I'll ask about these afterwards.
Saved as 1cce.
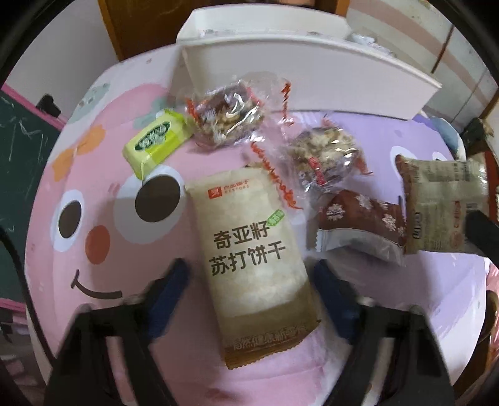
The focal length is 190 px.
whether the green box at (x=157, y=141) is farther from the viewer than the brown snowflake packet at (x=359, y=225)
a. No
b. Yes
b. Yes
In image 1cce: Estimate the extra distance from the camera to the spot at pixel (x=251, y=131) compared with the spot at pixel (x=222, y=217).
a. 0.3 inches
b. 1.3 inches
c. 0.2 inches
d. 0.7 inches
b. 1.3 inches
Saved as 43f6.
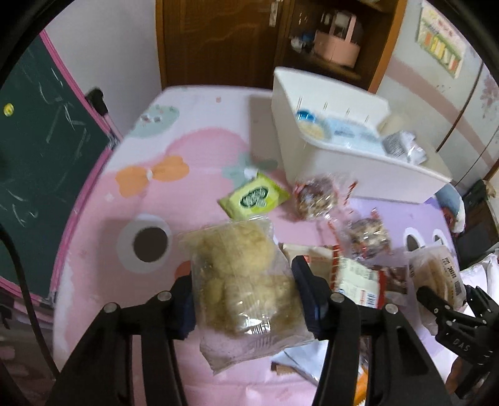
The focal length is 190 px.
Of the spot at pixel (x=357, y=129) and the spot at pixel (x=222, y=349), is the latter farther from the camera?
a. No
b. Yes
a. No
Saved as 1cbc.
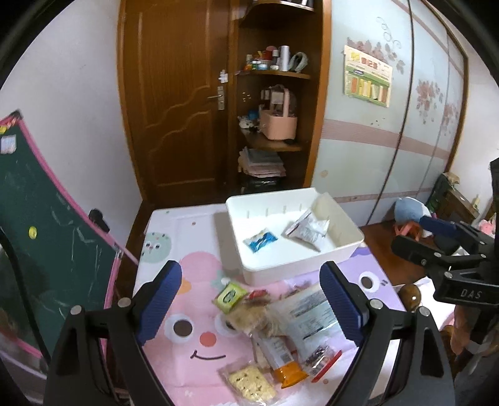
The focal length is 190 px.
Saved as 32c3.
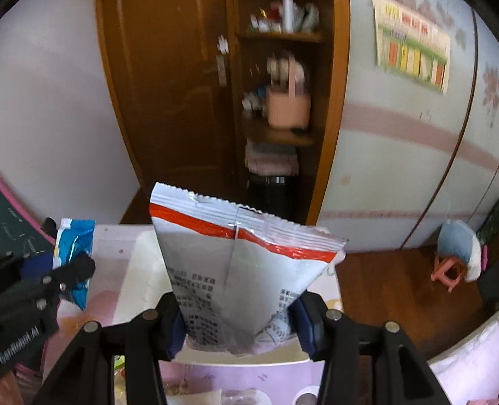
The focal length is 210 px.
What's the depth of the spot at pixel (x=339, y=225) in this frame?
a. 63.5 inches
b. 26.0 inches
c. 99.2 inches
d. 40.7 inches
d. 40.7 inches
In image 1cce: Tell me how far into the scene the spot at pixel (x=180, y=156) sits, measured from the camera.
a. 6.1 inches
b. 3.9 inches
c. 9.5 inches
a. 6.1 inches
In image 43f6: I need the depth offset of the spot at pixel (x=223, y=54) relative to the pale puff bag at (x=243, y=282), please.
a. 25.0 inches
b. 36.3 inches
b. 36.3 inches
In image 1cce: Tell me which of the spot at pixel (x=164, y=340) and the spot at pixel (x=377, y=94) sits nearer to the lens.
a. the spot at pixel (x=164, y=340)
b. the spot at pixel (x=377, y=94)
a. the spot at pixel (x=164, y=340)
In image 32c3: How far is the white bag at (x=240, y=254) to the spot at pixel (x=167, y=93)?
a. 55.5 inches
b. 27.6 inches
a. 55.5 inches
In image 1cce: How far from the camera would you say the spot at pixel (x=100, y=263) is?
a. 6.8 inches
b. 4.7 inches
b. 4.7 inches
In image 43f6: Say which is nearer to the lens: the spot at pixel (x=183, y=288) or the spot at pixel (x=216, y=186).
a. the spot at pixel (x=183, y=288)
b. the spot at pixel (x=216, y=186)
a. the spot at pixel (x=183, y=288)
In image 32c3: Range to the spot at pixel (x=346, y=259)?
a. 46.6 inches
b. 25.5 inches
a. 46.6 inches
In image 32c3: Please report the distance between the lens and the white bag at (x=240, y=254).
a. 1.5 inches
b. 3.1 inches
b. 3.1 inches
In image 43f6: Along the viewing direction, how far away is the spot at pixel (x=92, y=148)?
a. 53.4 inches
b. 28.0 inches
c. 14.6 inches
c. 14.6 inches
